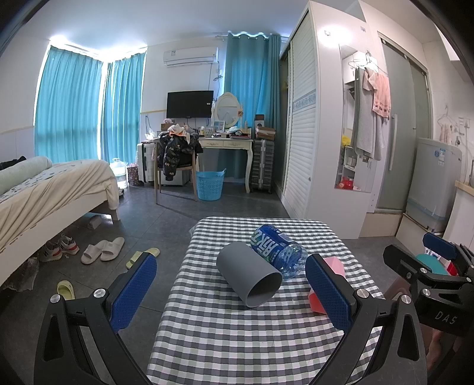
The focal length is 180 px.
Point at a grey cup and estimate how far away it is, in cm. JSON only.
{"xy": [249, 274], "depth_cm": 24.1}
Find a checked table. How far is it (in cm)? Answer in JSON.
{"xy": [237, 335], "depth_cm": 20.3}
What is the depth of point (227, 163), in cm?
268.2
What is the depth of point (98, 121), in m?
2.537
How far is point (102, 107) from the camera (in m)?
2.514
